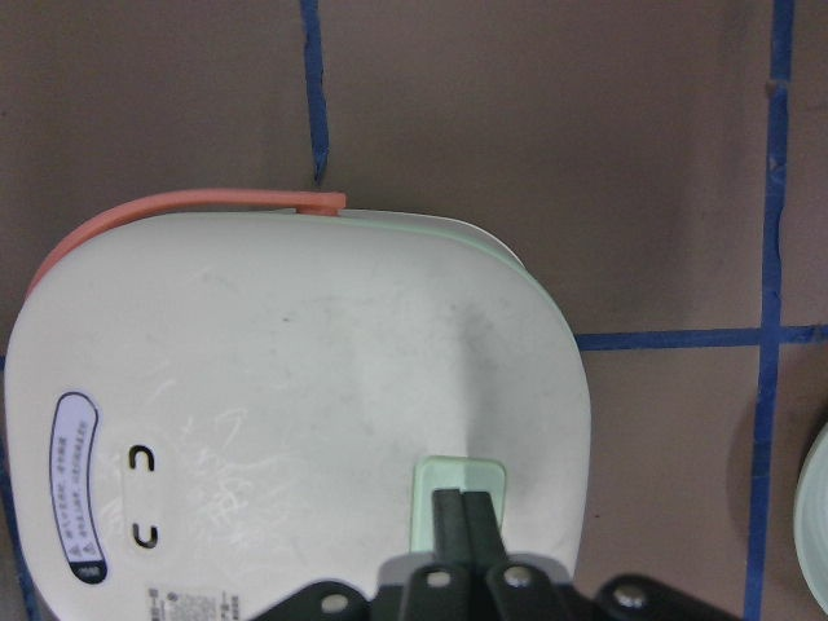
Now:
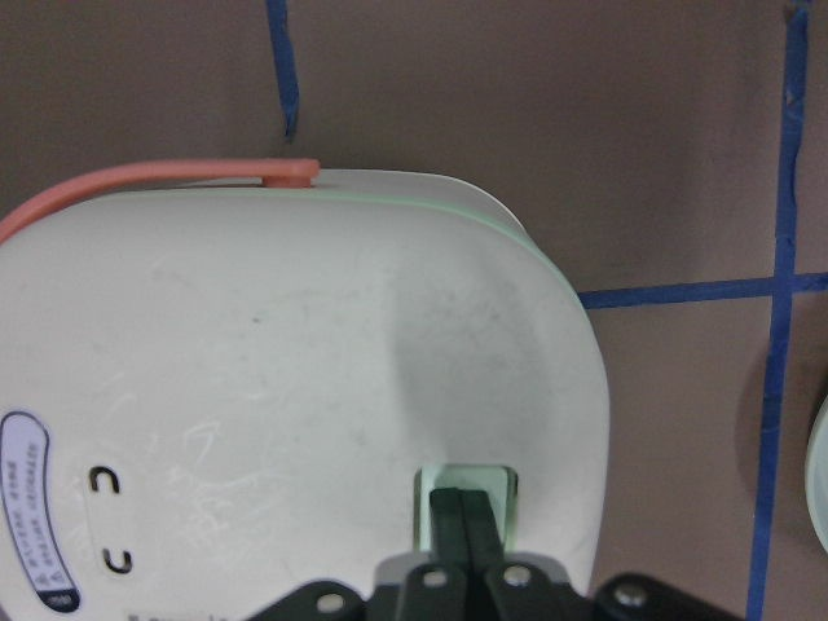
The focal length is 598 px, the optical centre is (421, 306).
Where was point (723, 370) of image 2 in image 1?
[714, 415]
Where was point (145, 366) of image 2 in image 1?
[188, 356]
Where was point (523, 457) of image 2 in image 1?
[510, 453]
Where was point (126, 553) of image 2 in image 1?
[153, 528]
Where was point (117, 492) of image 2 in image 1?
[151, 469]
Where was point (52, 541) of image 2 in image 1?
[88, 513]
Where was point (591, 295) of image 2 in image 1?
[590, 337]
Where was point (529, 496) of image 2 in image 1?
[515, 490]
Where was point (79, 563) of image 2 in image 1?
[110, 536]
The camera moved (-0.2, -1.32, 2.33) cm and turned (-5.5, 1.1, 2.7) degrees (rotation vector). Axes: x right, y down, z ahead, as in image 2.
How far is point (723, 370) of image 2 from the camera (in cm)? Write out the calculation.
In image 1: (714, 415)
Lens distortion: small
With the camera's turn undone = (714, 415) rotated by (5.5, -1.1, -2.7) degrees = (700, 343)
Disparity in y = 343 − 370 = -27 px
Pixels from centre = 343 − 306 = 37 px
Depth = (focal length × move down − pixels from centre × move ahead) ÷ disparity = (598 × (-1.32) − 37 × 2.33) ÷ (-27) = (-789.36 − 86.21) ÷ (-27) = -875.57 ÷ (-27) = 32.4 cm
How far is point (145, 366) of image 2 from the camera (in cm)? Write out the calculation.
In image 1: (188, 356)
Lens distortion: small
With the camera's turn undone = (188, 356) rotated by (5.5, -1.1, -2.7) degrees = (177, 310)
Disparity in y = 310 − 366 = -56 px
Pixels from centre = 310 − 306 = 4 px
Depth = (focal length × move down − pixels from centre × move ahead) ÷ disparity = (598 × (-1.32) − 4 × 2.33) ÷ (-56) = (-789.36 − 9.32) ÷ (-56) = -798.68 ÷ (-56) = 14.3 cm
